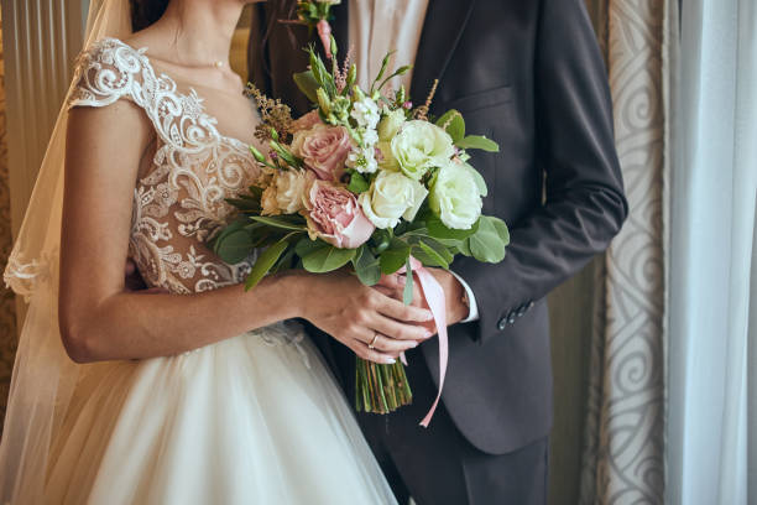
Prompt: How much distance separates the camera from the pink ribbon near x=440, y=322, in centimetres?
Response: Somewhere near 85.2 centimetres.

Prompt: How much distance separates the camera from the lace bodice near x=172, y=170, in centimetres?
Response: Somewhere near 90.1 centimetres.

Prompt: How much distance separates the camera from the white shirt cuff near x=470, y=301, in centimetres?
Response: Somewhere near 89.2 centimetres.

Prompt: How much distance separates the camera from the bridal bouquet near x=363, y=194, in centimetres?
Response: Somewhere near 77.6 centimetres.

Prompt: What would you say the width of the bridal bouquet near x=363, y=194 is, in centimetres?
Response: I'd put it at 30.6 centimetres.

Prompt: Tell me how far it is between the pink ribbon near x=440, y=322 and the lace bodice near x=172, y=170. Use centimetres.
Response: They're about 36.5 centimetres apart.

